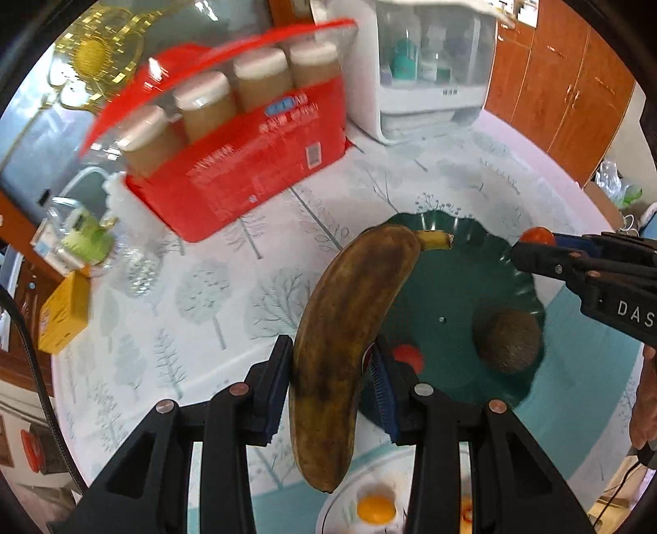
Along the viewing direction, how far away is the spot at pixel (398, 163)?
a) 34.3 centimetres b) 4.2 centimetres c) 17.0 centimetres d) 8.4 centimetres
a)
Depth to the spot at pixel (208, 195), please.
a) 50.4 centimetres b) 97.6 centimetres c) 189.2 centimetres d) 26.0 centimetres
d)
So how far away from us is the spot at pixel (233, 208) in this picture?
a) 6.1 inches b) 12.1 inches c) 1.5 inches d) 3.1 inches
b)
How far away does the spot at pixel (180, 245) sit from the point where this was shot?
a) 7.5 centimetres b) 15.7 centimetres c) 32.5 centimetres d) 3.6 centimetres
c)
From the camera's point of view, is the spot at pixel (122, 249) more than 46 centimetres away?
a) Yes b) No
b)
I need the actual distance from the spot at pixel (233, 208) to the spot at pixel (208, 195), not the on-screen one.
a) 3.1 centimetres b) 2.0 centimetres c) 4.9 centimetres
c)
